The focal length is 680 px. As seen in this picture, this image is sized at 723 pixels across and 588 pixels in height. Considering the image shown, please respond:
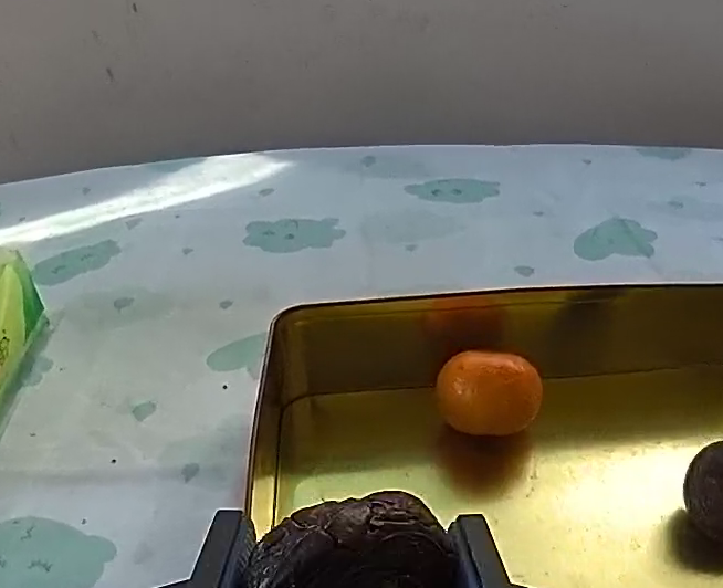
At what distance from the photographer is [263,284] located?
38.7cm

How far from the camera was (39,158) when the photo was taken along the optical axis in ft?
2.26

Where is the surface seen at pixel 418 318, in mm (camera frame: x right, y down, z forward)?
(24, 10, 282)

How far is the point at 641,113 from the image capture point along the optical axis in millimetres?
637

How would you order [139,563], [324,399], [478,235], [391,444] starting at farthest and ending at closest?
[478,235] > [324,399] > [391,444] > [139,563]

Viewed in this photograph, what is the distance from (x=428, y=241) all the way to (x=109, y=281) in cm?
19.8

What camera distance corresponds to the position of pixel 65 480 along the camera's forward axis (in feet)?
0.86

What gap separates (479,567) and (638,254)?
1.134 ft

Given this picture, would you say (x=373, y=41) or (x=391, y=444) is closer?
(x=391, y=444)

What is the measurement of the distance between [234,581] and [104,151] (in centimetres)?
67.2

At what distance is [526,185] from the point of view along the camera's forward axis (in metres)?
0.49

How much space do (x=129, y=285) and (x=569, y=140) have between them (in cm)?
46.4

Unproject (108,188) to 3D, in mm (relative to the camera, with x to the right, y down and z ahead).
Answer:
(-203, -88, 521)

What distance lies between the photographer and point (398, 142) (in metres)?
0.67

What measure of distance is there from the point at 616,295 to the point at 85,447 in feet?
0.80

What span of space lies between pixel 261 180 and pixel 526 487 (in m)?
0.33

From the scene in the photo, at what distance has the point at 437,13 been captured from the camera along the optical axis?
0.60 m

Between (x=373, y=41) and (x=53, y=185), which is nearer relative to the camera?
(x=53, y=185)

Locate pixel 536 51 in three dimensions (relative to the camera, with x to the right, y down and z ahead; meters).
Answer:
(0.168, -0.236, 0.614)

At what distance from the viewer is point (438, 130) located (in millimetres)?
663

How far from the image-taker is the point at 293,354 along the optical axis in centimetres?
28.2

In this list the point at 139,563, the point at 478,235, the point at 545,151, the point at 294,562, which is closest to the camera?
the point at 294,562
